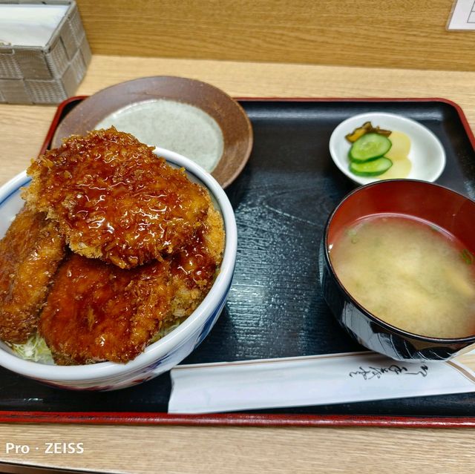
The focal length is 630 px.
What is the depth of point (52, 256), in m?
0.386
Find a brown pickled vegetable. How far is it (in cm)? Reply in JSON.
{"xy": [366, 130], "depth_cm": 53.4}
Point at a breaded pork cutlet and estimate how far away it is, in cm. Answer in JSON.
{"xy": [116, 199], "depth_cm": 37.4}
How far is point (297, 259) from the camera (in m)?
0.472
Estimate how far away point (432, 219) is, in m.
0.445
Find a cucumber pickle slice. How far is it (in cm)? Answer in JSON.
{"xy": [369, 147], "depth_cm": 52.4}
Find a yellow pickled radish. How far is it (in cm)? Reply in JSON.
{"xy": [397, 169], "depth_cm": 52.5}
